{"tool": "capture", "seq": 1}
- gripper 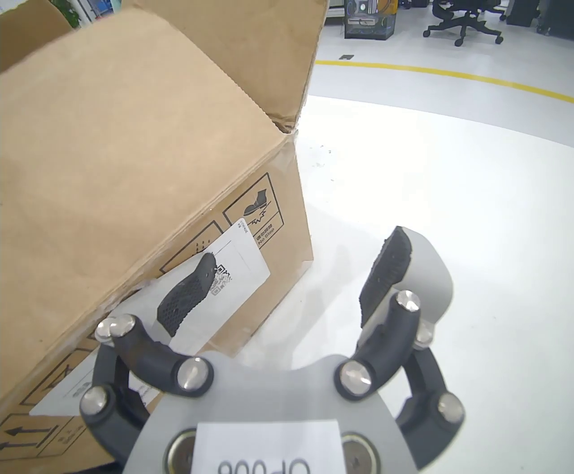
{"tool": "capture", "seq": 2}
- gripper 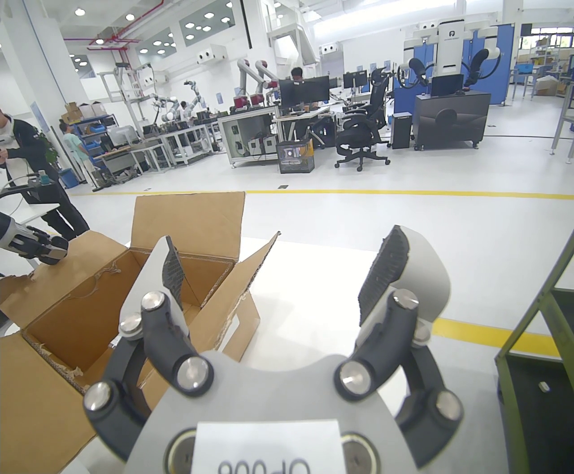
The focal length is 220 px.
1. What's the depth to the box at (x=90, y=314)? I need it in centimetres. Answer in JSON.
{"answer_cm": 41.8}
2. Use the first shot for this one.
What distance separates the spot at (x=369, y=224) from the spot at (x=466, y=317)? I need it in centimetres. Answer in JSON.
{"answer_cm": 13.1}
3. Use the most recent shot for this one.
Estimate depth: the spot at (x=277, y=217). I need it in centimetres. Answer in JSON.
{"answer_cm": 213.0}
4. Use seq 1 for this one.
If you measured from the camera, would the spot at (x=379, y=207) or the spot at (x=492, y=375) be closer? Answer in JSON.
{"answer": "spot at (x=492, y=375)"}
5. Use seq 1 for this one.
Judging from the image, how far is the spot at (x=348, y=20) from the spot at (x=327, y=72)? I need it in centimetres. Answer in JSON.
{"answer_cm": 90.9}
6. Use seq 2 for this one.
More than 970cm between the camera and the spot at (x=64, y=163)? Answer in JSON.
{"answer": false}
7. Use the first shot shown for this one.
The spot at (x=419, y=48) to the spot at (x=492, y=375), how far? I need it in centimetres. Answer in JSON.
{"answer_cm": 270.1}
